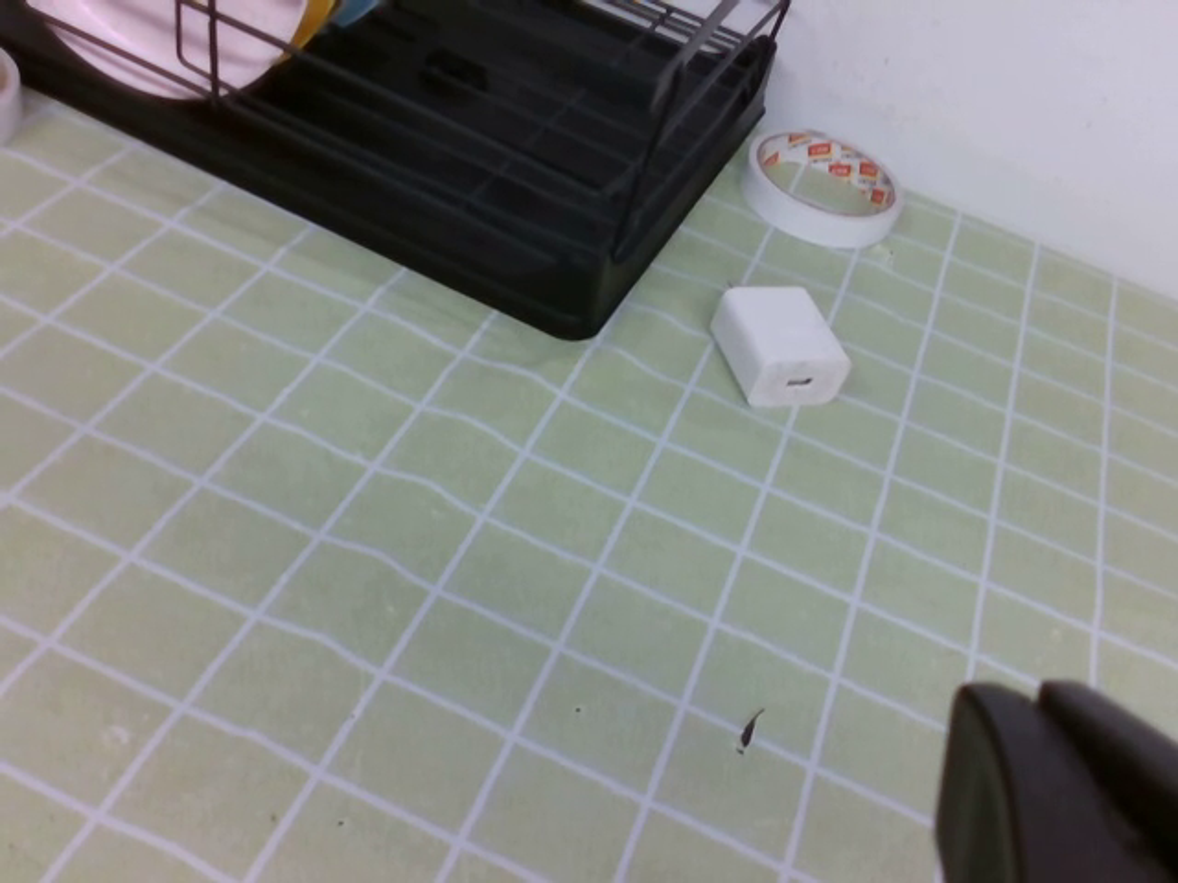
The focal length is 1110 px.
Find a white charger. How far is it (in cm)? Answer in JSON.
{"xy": [783, 343], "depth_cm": 50.2}
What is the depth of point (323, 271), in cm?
50.4
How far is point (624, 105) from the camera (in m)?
0.648
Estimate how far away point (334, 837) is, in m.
0.333
